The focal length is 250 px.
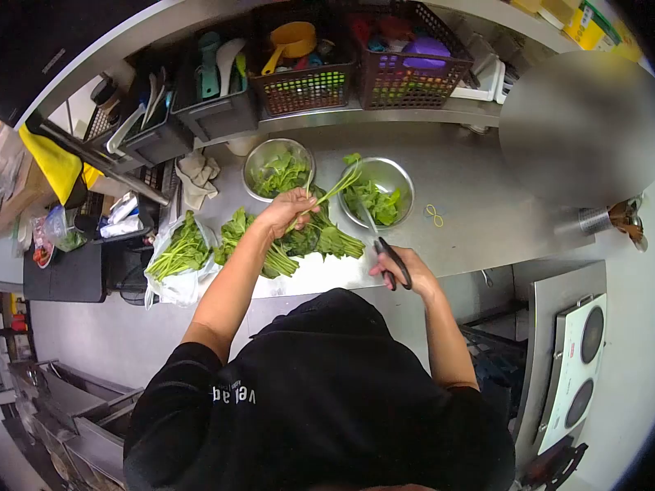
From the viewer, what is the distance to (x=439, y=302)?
0.407 meters

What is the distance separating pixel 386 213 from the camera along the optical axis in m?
0.634

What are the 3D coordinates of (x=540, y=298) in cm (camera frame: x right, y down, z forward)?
(69.5, 16.6, 57.9)

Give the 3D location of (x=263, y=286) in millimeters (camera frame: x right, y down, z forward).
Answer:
(-243, 156, 934)

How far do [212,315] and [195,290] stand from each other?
0.284 meters

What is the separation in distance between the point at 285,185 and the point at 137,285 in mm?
920

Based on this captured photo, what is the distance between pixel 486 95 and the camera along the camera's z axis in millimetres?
398

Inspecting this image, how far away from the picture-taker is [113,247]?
2.959ft

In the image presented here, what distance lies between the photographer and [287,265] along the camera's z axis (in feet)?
2.066

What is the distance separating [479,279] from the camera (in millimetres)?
1363

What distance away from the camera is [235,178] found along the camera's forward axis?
2.243 ft

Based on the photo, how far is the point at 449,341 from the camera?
0.389m

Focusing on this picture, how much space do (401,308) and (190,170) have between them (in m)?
1.296

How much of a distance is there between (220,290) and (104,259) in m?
1.083

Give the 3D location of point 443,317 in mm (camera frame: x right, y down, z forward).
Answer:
(209, 127, 400)

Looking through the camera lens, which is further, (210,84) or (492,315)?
(492,315)

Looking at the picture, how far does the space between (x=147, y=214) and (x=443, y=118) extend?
98.5 cm

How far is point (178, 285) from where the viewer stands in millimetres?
595

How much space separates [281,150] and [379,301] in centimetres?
118.7
